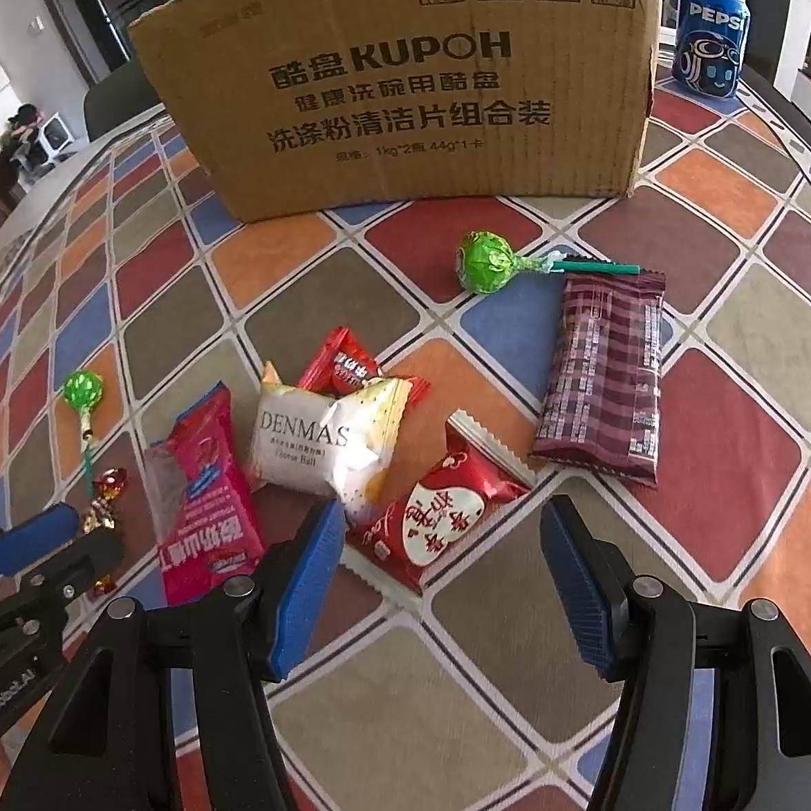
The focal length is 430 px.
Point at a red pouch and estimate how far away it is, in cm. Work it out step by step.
Location: (480, 475)
Endpoints: (387, 570), (499, 441)
Apparent span = √((499 - 387)² + (570 - 441)²) = 171 px
Physical span ≈ 5.3 cm
Depth = focal length · physical span / apparent span = 430 · 5.3 / 171 = 13.3 cm
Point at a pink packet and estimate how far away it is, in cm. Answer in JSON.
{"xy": [215, 541], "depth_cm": 12.7}
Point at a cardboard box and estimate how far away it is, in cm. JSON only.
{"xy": [434, 54], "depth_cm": 13.2}
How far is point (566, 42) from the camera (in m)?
0.119
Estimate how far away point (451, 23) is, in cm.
11.8
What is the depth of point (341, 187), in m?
0.203
